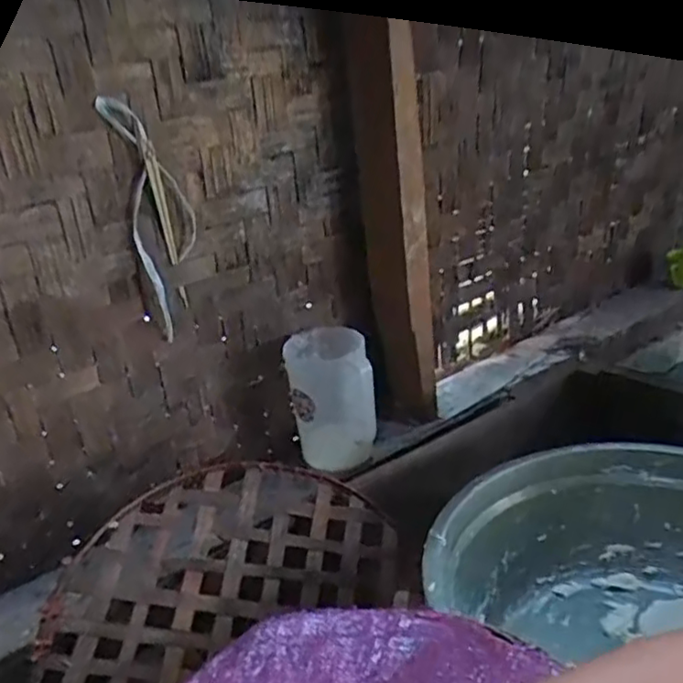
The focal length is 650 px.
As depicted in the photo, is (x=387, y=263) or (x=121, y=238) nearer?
(x=121, y=238)

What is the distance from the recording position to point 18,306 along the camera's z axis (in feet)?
2.243

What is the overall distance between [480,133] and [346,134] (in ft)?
0.946

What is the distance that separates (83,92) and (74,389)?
32.4cm

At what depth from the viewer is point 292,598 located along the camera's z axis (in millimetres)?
670

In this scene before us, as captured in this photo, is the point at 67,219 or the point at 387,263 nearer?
the point at 67,219

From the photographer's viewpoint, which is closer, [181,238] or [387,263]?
[181,238]

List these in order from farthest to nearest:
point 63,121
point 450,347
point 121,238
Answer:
point 450,347, point 121,238, point 63,121

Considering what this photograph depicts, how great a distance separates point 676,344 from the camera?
1332 millimetres

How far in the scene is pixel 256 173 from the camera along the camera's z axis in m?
0.795

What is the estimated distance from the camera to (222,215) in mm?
780

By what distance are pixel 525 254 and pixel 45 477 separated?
2.806ft

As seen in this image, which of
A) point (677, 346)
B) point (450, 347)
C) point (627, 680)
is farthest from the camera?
point (677, 346)

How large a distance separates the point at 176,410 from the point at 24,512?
0.676ft

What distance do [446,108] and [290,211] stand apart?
29.8cm

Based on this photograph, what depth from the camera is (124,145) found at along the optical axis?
69.0cm

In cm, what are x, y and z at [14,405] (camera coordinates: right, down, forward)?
(-36.0, 7.0, 71.8)

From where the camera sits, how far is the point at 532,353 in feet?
3.879

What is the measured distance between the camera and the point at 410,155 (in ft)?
2.662

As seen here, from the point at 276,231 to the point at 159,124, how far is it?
19.3 centimetres

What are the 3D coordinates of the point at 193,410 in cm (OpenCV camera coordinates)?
(-19.0, 8.9, 83.8)

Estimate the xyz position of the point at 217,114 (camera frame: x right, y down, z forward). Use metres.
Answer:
(-0.143, -0.260, 0.749)

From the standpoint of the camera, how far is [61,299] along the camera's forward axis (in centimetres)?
70.2
